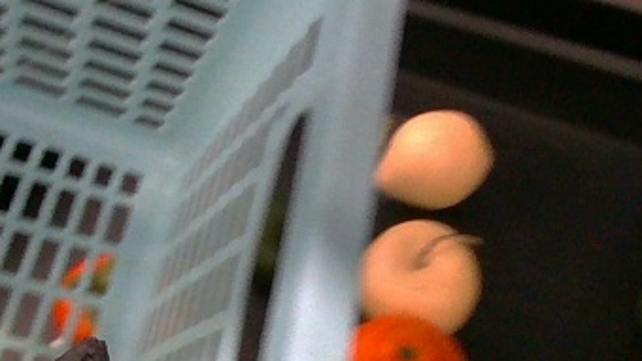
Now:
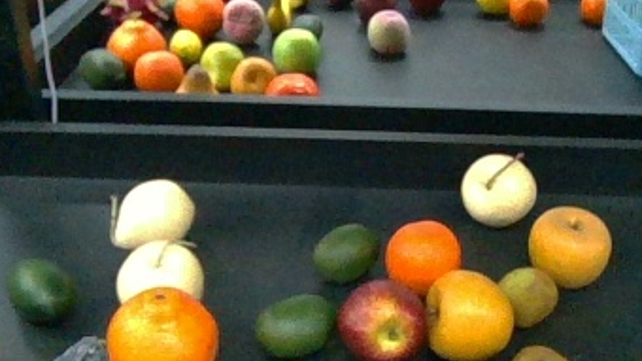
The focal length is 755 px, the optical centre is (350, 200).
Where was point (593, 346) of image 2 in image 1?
out of view
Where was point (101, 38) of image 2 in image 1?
out of view
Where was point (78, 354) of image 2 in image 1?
on the gripper
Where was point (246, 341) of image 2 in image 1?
out of view
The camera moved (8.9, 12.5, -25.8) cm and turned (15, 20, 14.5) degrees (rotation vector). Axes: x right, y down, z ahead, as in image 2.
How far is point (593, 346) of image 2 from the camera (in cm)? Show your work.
In image 1: out of view, so can't triangulate
Estimated depth ≈ 72.7 cm
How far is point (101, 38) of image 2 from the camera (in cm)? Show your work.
In image 1: out of view, so can't triangulate
Estimated depth ≈ 146.0 cm
